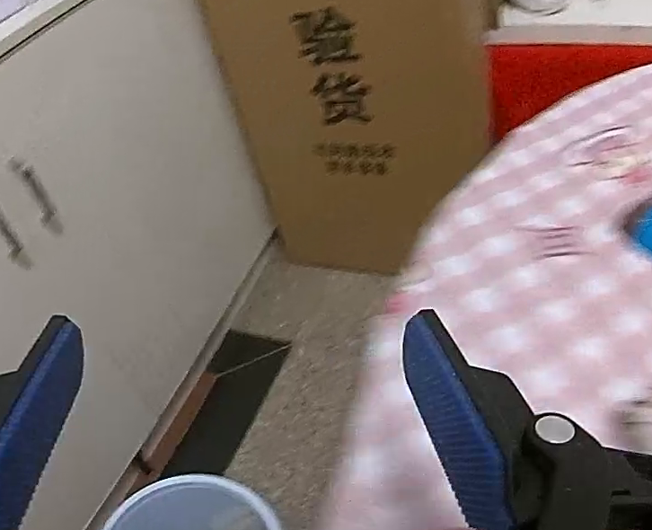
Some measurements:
What's the distance from my viewpoint to the point at (238, 73) (millimetres)?
From the look of it, the point at (238, 73) is 938 millimeters from the camera.
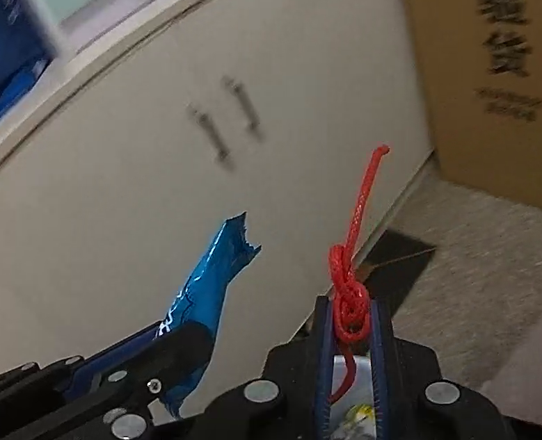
What's the distance from my viewpoint to the point at (397, 87) (millimetres)?
From the look of it, the point at (397, 87) is 895 millimeters from the camera.
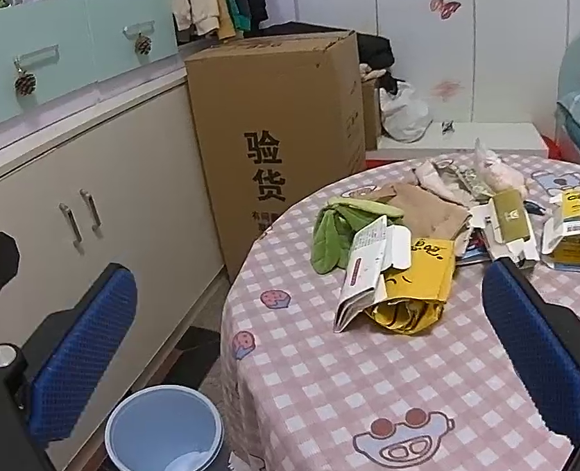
What's the distance from my viewpoint to the point at (271, 401) (millimetres)?
From the look of it, the point at (271, 401) is 309 millimeters from the camera.
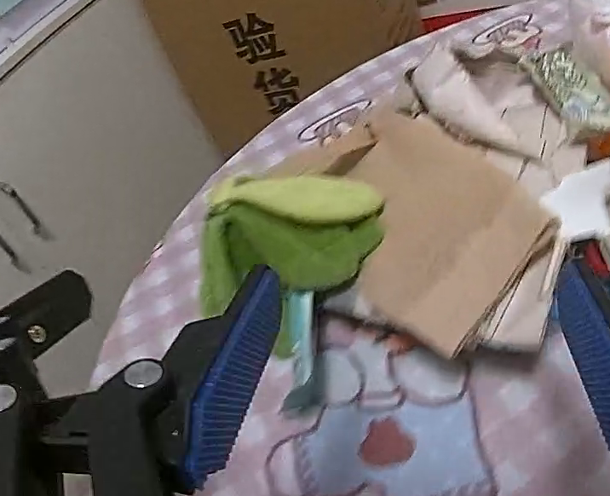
What's the distance from my viewpoint to the point at (173, 112) (millimetres)?
From the look of it, the point at (173, 112) is 1058 millimeters from the camera.
